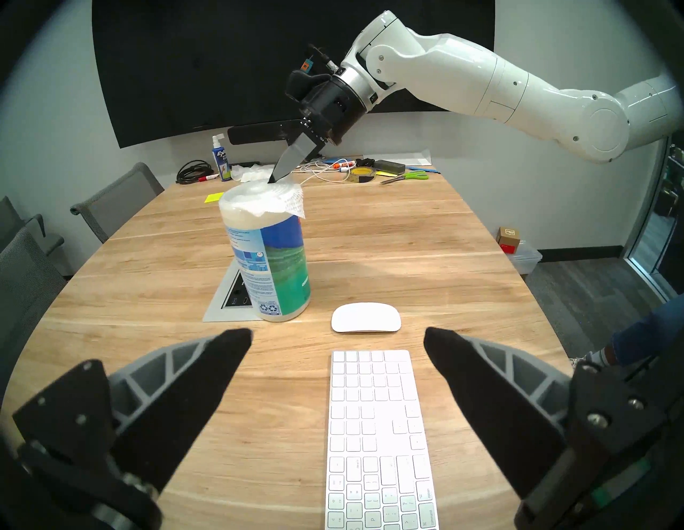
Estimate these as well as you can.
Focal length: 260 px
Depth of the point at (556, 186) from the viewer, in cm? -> 132.8 cm.
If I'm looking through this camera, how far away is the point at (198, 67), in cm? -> 87.7 cm.
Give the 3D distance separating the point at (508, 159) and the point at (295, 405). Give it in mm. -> 1493 mm.
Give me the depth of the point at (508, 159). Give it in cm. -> 124.6 cm.
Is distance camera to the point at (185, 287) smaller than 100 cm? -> Yes.
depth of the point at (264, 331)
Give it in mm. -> 429 mm.
